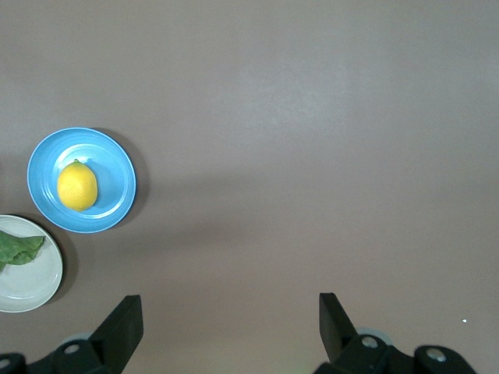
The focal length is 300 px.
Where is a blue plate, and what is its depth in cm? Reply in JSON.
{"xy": [89, 146], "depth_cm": 56.2}
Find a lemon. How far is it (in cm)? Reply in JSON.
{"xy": [76, 181], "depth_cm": 51.9}
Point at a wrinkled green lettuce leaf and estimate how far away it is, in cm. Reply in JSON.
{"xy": [18, 251], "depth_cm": 56.0}
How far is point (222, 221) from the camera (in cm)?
59.7
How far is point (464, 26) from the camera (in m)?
0.547
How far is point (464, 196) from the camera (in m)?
0.598
